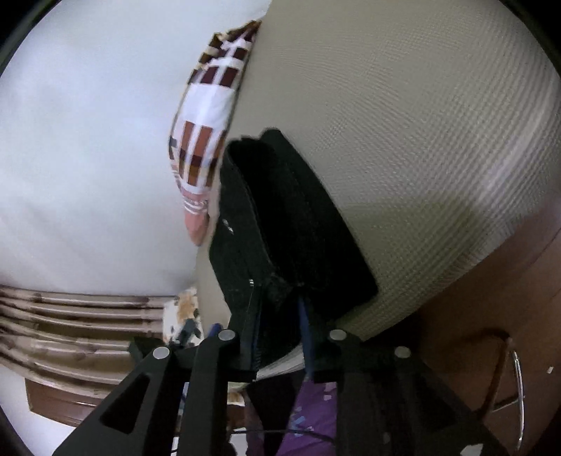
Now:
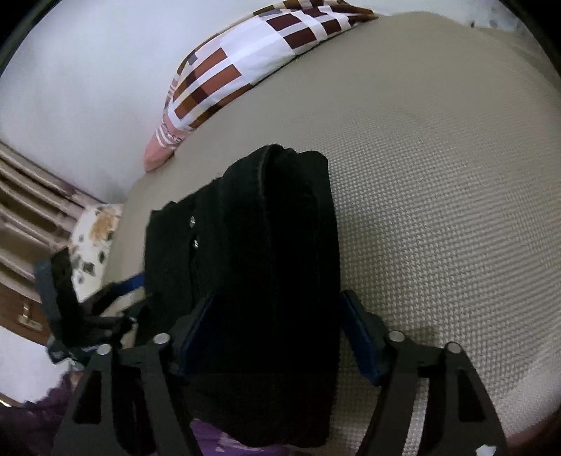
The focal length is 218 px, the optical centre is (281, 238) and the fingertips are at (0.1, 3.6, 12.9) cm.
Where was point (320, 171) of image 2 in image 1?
[280, 141]
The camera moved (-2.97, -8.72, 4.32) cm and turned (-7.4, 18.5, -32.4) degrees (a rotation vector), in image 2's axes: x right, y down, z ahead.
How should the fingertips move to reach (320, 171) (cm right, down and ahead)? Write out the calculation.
Same point in image 1: (280, 141)
Lens distortion: too large to triangulate
Depth by eye ≈ 16.2 cm
Right of the camera ≈ 3.0 cm
Down from the camera ≈ -5.2 cm
From the fingertips = (right, down, depth) - fingertips = (3.0, -5.2, 16.2) - (0.1, 3.6, 12.9) = (2.9, -8.8, 3.3) cm
Between the fingers? no
